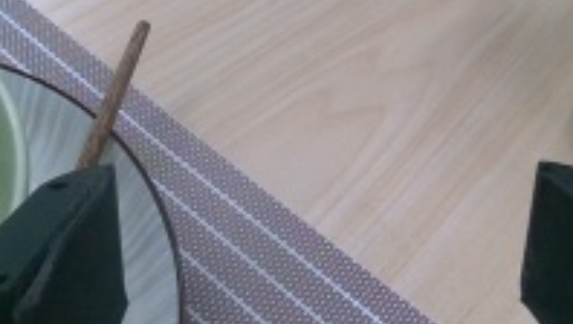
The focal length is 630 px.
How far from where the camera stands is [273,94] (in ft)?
0.830

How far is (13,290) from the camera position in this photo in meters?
0.064

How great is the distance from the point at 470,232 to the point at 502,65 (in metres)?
0.101

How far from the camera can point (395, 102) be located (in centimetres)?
26.2

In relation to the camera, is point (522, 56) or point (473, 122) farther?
point (522, 56)

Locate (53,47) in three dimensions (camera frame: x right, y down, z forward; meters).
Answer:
(-0.094, -0.046, 0.250)

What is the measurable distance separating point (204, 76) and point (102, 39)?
0.046 meters

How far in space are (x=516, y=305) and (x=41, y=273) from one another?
17.7cm

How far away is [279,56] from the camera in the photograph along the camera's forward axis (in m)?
0.269

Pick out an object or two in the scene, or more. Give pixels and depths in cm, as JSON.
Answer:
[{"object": "striped mat", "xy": [287, 296], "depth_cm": 19.7}]

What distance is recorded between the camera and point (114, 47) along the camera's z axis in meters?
0.256

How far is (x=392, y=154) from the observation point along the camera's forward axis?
0.243 metres

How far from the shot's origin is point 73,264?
78 mm

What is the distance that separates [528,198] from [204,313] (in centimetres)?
13.1

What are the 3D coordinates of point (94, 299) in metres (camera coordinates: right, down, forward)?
(-0.026, 0.019, 0.084)

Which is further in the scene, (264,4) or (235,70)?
(264,4)

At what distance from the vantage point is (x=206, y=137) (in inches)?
9.19

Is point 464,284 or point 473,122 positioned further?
point 473,122
